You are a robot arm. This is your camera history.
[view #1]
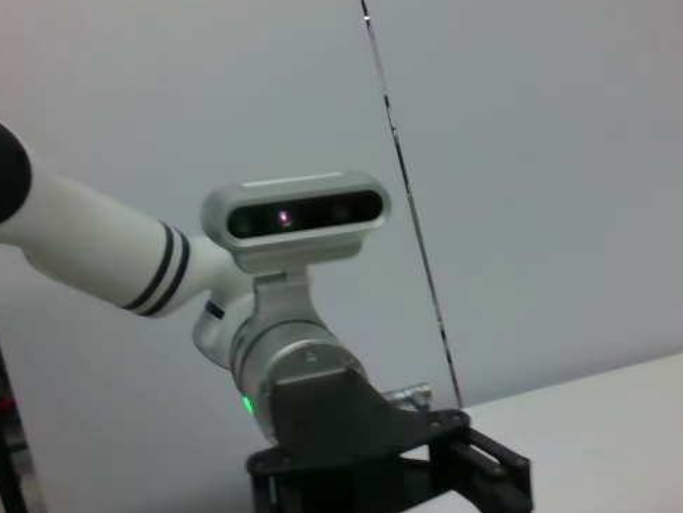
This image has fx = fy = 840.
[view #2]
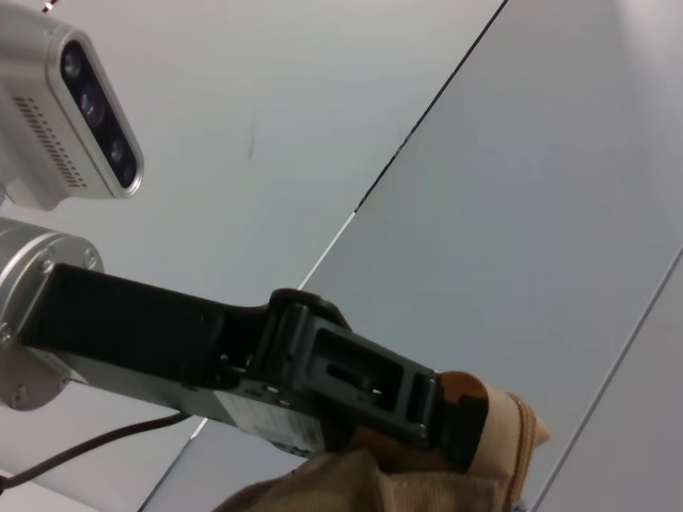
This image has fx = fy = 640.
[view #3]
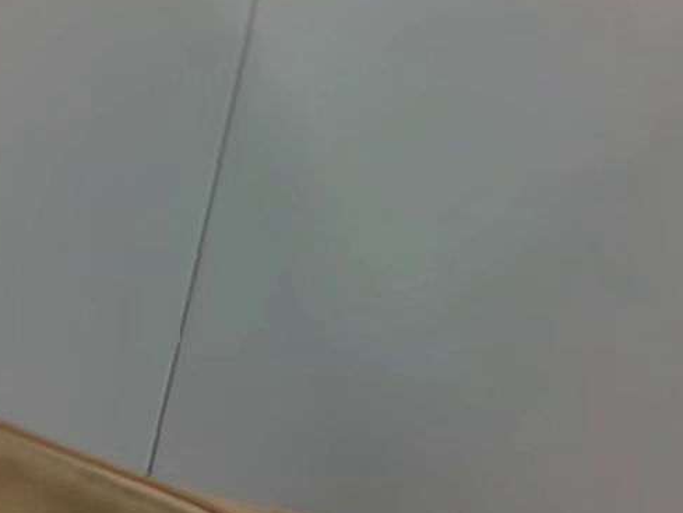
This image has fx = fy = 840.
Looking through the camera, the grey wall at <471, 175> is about 471 millimetres away.
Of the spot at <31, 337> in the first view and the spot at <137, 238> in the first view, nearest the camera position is the spot at <137, 238> in the first view.
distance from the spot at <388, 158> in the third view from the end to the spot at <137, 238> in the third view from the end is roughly 359 millimetres
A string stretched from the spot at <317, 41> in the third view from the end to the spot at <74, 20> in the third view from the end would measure 235 millimetres.
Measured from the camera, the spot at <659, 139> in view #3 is 434 millimetres away.
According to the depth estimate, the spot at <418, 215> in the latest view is 479 millimetres from the camera.
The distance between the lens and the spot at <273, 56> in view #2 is 683 millimetres.
